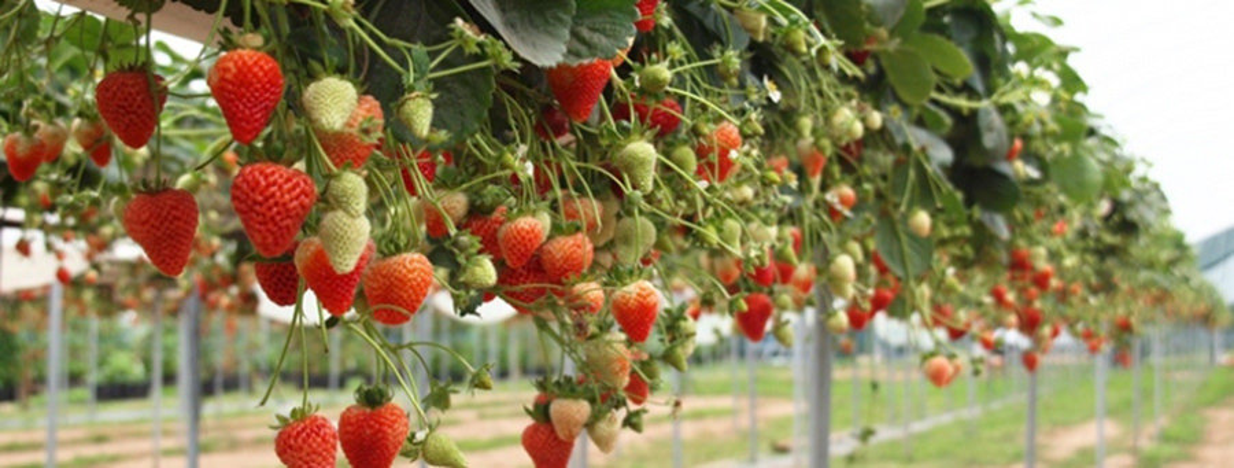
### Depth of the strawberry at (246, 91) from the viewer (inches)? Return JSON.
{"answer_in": 33.3}

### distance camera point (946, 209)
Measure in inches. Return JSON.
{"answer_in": 47.5}

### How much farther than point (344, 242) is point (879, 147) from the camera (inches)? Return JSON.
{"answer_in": 13.0}

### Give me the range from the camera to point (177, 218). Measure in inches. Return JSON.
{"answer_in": 34.4}

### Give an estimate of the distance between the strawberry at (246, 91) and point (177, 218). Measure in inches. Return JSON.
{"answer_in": 3.0}

